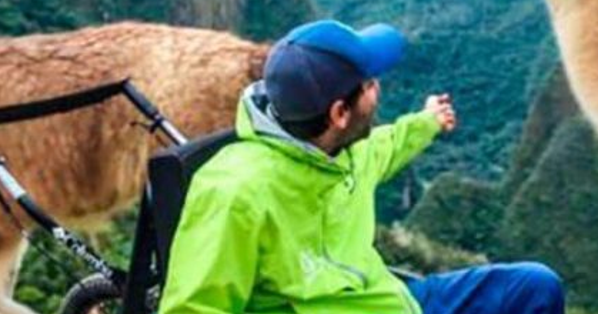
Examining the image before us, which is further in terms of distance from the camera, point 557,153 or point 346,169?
point 557,153

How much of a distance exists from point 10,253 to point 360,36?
2586mm

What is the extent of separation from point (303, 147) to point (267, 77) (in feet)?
0.66

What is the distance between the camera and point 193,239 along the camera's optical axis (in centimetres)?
273

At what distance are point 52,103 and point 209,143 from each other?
1.12 meters

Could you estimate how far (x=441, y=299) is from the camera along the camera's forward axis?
328 cm

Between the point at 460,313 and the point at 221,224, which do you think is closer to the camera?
the point at 221,224

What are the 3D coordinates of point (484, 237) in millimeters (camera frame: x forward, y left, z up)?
(59165, -9895, -4307)

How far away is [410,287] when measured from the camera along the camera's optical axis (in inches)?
134

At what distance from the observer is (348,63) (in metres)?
2.82

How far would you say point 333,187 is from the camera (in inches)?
117

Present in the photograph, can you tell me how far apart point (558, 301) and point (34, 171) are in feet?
9.14

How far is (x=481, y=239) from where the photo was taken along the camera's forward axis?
59162mm

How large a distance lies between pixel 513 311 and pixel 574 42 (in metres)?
2.51

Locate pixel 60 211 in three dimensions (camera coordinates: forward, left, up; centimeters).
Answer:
(521, 112, -26)

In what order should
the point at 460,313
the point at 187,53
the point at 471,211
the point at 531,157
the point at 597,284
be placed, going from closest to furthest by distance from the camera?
the point at 460,313 → the point at 187,53 → the point at 597,284 → the point at 471,211 → the point at 531,157

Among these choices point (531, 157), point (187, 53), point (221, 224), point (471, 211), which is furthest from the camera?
point (531, 157)

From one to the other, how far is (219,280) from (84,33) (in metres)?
2.97

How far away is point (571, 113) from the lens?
69.2m

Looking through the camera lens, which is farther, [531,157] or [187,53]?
[531,157]

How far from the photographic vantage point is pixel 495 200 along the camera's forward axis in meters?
62.2

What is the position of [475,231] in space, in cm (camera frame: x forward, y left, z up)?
(5939, -947, -402)

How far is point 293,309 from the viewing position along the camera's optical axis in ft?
9.62
